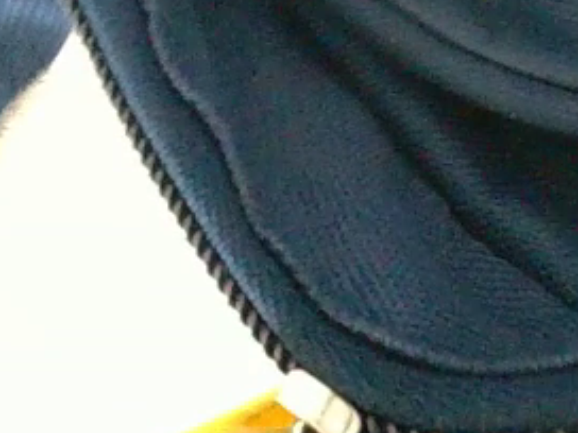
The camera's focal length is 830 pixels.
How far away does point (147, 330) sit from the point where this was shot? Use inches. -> Close to 7.6 inches.
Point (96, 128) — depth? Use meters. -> The camera is 0.193 meters from point (96, 128).
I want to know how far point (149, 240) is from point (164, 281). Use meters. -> ~0.010 meters
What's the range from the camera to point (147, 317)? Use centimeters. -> The camera is 19.3 centimeters from point (147, 317).
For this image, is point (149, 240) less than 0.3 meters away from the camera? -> Yes
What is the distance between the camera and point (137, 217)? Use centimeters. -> Looks like 19.2 centimeters.
